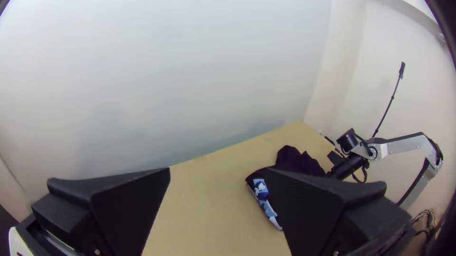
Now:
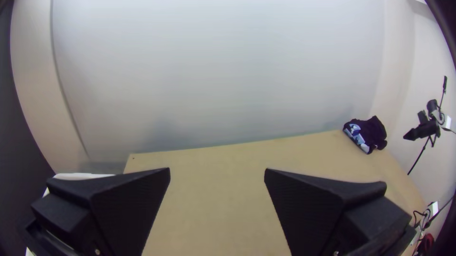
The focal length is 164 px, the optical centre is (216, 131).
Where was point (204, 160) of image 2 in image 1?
hidden
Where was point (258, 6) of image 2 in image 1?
[164, 4]
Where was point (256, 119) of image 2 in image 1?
[175, 137]
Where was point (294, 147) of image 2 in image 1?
[220, 165]
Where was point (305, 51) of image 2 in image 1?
[227, 51]
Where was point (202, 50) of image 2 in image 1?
[97, 73]
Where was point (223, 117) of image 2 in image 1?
[136, 142]
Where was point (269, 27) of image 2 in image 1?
[178, 28]
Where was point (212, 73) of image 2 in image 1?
[113, 97]
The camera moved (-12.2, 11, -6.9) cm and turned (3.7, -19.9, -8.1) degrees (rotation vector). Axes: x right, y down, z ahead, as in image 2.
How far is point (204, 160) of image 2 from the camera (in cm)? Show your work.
Match in image 1: hidden, so can't triangulate
Depth ≈ 55.9 cm
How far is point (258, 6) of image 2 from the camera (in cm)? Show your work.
Match in image 1: (164, 4)
Lens distortion: too large to triangulate
Depth ≈ 45.3 cm
